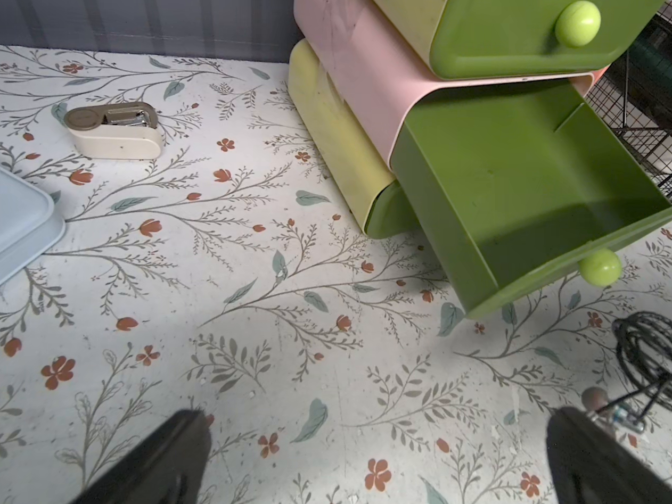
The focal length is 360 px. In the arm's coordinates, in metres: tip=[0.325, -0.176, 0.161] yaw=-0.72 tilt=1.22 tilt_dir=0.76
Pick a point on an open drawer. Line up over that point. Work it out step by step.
Open drawer: at (498, 192)
Spot straight below the gripper: (315, 501)
Offset right in the picture ~ 0.119 m
Offset up in the picture ~ 0.181 m
Picture right, in the arm's axes = (cos(yaw), sin(yaw)) = (cos(-0.72), sin(-0.72)) = (0.752, -0.659)
Picture up, in the arm's axes = (-sin(yaw), cos(yaw)) = (0.659, 0.752)
Move = offset right * picture right + offset up * picture up = 0.119 * (0.752, -0.659) + 0.181 * (0.659, 0.752) = (0.209, 0.058) m
Goal = tip + move = (0.325, -0.176) + (0.209, 0.058) = (0.534, -0.118) m
Distance to move = sqrt(0.209**2 + 0.058**2) = 0.217 m
Lined up before the move (within 0.02 m)? 0.217 >= 0.02, so no
